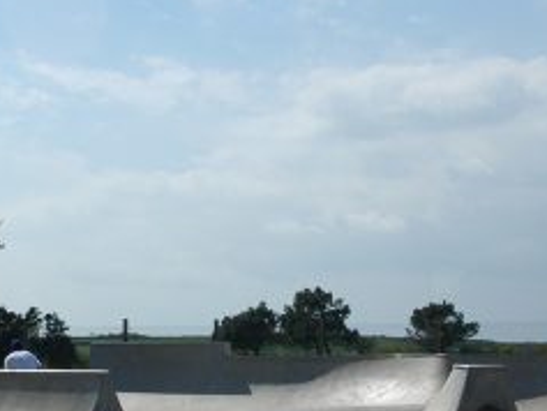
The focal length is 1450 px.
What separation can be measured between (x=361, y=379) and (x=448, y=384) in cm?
652

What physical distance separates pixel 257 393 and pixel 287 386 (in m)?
0.69

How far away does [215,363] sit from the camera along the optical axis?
1014 inches

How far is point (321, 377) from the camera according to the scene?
84.9ft

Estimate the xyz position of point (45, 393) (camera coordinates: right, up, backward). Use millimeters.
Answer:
(-2382, -1965, -15010)

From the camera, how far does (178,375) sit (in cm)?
2527

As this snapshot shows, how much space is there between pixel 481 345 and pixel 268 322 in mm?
12066

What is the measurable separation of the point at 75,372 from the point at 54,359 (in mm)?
22956

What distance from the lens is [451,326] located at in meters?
44.1

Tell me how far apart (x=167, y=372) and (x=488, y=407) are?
7853mm

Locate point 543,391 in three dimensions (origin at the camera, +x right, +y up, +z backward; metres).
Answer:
(4.53, -3.13, -24.81)

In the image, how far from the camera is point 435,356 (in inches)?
1000

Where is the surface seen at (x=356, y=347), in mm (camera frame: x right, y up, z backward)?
(2278, -3912, -40244)

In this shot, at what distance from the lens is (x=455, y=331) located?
4298 centimetres

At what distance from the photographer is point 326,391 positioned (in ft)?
82.8

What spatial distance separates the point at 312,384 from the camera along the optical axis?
2564 cm

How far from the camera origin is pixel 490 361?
26198mm
